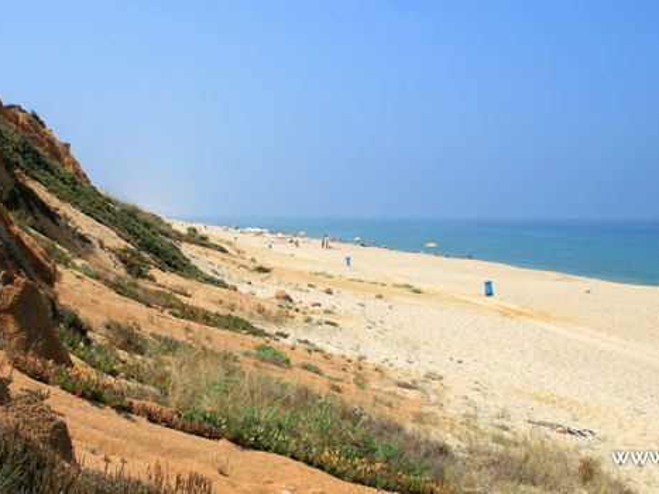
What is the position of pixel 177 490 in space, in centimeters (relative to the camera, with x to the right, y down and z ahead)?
(-104, 165, 388)

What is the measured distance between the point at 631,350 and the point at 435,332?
6958mm

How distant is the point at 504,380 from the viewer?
15.6 metres

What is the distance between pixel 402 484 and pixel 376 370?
8.34 metres

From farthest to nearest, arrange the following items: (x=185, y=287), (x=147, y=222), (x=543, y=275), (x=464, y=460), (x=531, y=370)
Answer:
1. (x=543, y=275)
2. (x=147, y=222)
3. (x=185, y=287)
4. (x=531, y=370)
5. (x=464, y=460)

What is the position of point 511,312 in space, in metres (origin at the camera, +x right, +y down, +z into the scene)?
(8.21, 3.04, 28.72)

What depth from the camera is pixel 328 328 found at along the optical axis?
19.2 meters

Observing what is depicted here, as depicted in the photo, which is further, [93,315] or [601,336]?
[601,336]

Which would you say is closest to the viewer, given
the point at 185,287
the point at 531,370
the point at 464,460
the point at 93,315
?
the point at 464,460

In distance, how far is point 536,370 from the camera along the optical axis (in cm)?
1734

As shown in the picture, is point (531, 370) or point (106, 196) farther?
point (106, 196)

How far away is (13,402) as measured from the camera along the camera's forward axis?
3817 millimetres

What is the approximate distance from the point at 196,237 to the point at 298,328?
2761 centimetres

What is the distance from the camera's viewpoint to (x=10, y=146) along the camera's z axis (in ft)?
80.7

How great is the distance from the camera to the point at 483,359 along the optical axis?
59.2 ft

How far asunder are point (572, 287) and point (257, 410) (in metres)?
41.9

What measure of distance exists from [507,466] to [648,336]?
21190mm

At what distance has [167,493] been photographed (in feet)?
12.4

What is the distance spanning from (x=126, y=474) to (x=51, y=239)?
47.4ft

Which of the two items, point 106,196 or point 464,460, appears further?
point 106,196

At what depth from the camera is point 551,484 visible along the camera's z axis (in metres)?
8.11

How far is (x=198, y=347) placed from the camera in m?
11.0

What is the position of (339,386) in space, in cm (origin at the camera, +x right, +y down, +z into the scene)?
(14, 264, 1129)
